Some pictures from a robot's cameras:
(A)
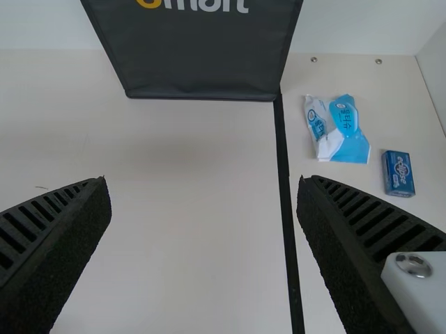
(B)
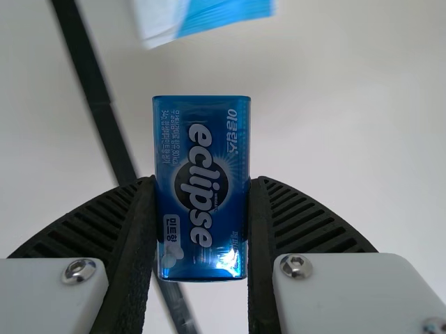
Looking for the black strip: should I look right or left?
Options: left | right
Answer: left
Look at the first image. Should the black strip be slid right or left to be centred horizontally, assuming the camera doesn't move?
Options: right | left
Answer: left
